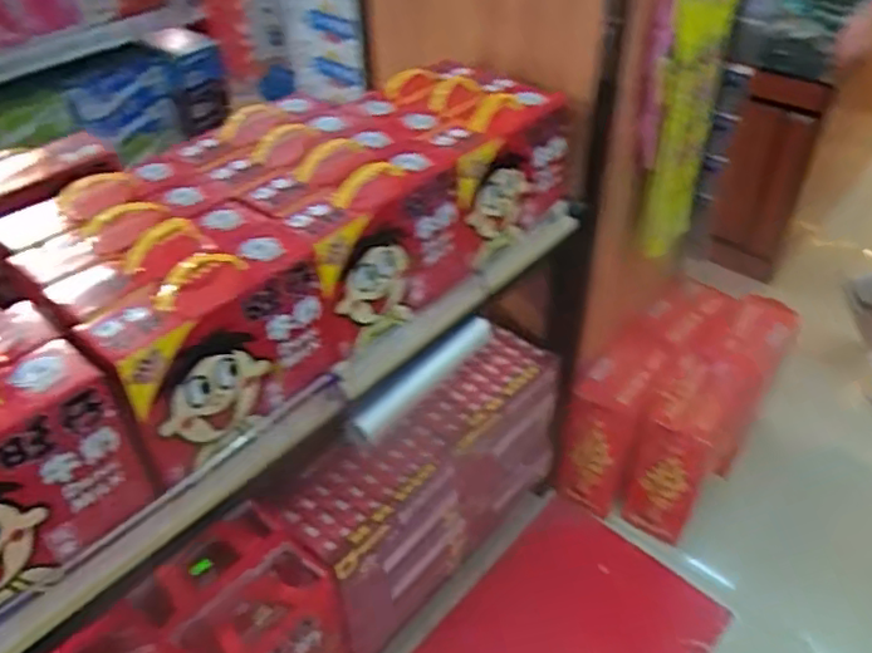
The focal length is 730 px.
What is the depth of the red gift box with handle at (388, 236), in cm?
103.3
